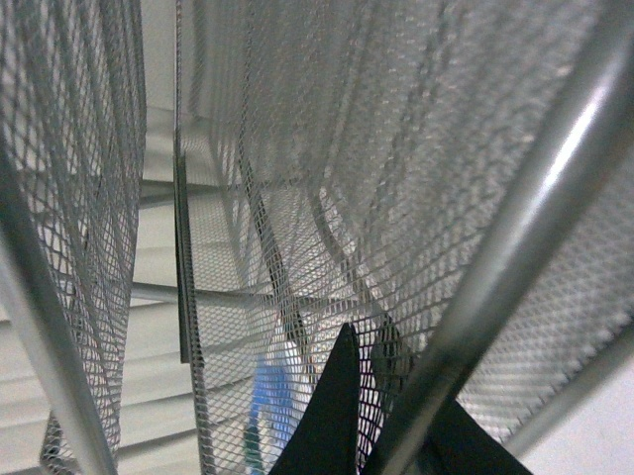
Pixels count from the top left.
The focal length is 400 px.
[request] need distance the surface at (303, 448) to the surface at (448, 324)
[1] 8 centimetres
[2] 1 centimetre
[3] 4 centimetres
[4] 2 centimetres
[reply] 3
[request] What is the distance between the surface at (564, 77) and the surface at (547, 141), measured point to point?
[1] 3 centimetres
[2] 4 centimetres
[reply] 1
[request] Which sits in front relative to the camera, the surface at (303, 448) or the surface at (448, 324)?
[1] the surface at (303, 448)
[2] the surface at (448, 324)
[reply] 1
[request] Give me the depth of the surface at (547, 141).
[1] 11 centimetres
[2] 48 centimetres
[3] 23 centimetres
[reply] 1
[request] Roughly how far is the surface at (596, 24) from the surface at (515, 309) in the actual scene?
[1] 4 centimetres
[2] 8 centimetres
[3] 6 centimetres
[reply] 2
